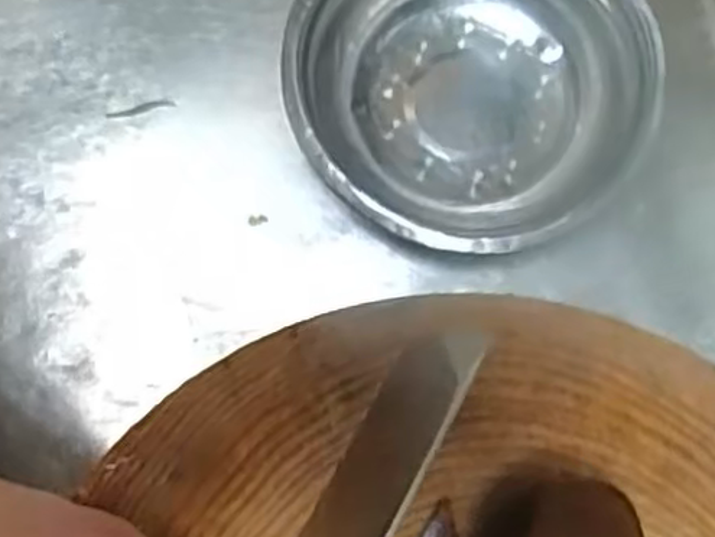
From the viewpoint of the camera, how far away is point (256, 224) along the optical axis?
491 mm

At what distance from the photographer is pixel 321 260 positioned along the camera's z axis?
49.0 cm

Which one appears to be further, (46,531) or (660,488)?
(660,488)

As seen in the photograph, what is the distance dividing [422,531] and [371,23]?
26.8 cm

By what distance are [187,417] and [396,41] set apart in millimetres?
245

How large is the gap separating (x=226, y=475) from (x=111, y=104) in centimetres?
23.6

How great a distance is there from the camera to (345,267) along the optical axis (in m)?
0.489

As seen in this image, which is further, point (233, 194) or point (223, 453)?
point (233, 194)

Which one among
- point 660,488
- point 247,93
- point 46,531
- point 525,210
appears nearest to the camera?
point 46,531

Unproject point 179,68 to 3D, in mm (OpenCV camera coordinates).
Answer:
(-98, -111, 506)

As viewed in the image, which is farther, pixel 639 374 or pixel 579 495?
pixel 639 374

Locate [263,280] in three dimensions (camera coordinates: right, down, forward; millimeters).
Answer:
(-50, 6, 489)

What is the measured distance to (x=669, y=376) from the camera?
365mm

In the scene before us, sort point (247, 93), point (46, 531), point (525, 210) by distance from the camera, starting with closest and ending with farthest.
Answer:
point (46, 531) → point (525, 210) → point (247, 93)

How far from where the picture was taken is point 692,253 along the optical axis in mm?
485

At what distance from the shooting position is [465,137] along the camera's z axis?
50.0 centimetres

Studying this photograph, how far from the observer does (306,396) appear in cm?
36.5

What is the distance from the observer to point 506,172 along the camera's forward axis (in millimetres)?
490

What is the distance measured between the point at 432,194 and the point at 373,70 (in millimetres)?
76

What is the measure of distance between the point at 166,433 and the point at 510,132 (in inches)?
9.85

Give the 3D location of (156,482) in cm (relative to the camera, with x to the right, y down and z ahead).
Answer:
(-7.6, 8.1, 35.7)

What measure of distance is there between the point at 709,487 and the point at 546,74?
24.6 cm

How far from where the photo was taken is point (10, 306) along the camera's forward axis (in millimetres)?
478
